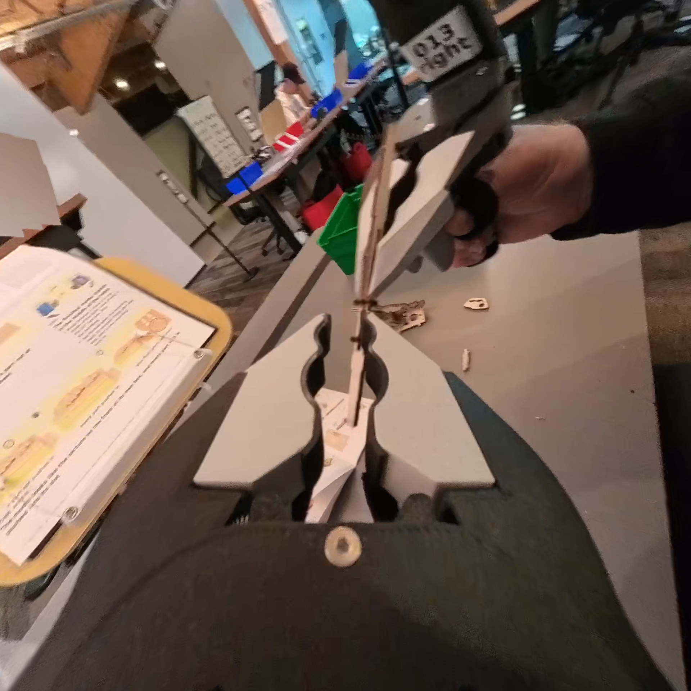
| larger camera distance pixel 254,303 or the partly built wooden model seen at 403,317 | Pixel 254,303. |
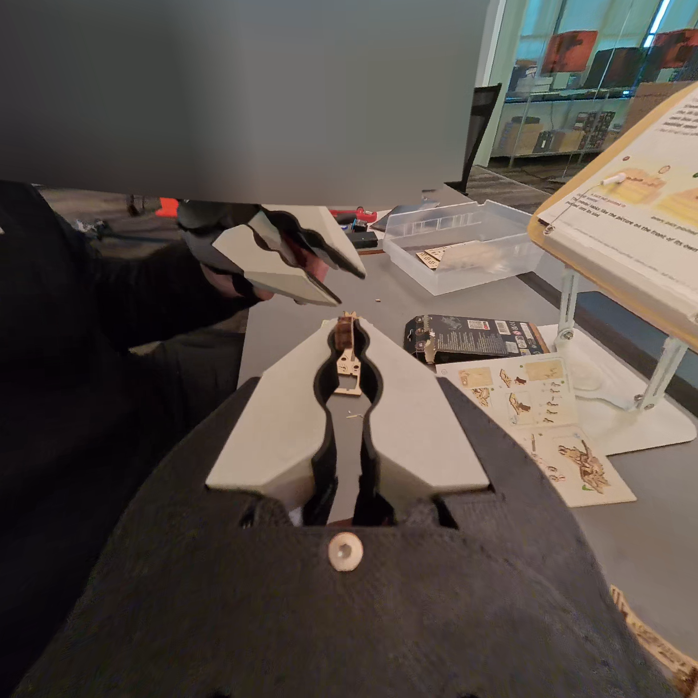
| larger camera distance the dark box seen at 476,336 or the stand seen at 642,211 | The dark box. |
